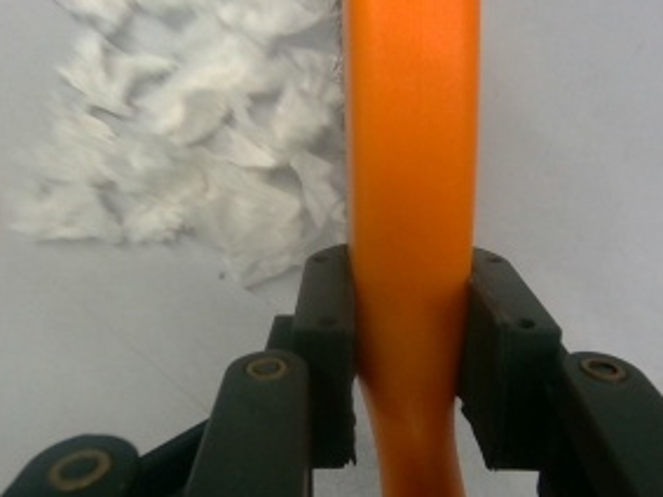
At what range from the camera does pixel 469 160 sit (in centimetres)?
8.6

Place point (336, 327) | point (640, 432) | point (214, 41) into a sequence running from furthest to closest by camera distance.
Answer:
point (214, 41) → point (336, 327) → point (640, 432)

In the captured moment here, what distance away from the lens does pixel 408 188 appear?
0.086 m

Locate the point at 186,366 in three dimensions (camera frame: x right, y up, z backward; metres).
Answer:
(-0.054, -0.045, -0.193)

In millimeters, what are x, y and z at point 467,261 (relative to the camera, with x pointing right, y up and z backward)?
(24, -2, -90)

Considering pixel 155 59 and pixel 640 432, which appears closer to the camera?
pixel 640 432

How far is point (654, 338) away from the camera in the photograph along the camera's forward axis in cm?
15.4

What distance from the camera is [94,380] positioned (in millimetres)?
203

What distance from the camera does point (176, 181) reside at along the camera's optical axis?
0.194m

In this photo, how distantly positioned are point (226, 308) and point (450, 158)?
0.125 m

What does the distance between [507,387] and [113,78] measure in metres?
0.190

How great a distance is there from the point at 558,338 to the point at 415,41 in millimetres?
51

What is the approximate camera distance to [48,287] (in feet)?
0.684

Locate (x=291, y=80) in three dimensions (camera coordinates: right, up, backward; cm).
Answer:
(-1.4, 6.0, -18.4)

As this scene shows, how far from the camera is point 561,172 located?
0.162 m

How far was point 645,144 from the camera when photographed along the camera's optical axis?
0.511 ft

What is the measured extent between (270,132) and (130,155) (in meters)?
0.058

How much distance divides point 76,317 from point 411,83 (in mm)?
175

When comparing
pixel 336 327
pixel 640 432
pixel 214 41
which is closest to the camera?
pixel 640 432

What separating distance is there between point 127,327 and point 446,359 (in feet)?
0.482

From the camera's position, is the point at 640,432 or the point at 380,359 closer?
the point at 640,432

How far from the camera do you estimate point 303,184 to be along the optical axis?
183mm

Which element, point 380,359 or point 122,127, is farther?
point 122,127
